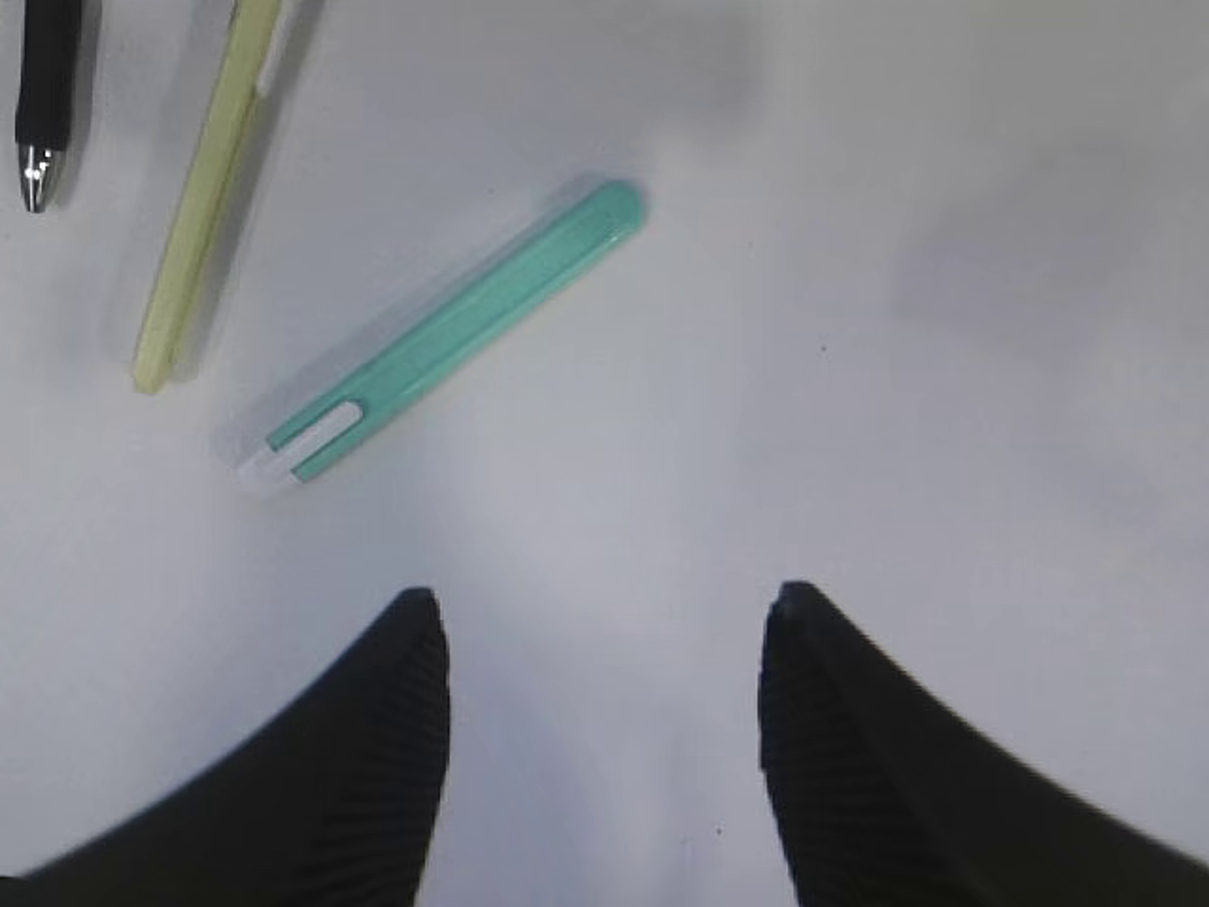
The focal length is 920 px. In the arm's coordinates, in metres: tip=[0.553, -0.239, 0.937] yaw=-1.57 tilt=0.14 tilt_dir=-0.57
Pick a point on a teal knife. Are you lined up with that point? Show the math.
Teal knife: pixel (444, 341)
Spot straight below the gripper: (550, 351)
Offset right in the image ≈ -0.029 m
Offset up in the image ≈ 0.005 m
Image right, in the arm's axes = (cos(yaw), sin(yaw)) = (cos(-1.57), sin(-1.57)) = (0.001, -1.000)
Image up, in the arm's axes = (-sin(yaw), cos(yaw)) = (1.000, 0.001)
Move = offset right * image right + offset up * image up = -0.029 * (0.001, -1.000) + 0.005 * (1.000, 0.001) = (0.005, 0.029) m
Goal = tip + move = (0.553, -0.239) + (0.005, 0.029) = (0.558, -0.210) m
Length of the move = sqrt(0.005^2 + 0.029^2) = 0.029 m
Lined up (within 0.02 m)? 0.029 >= 0.02, so no
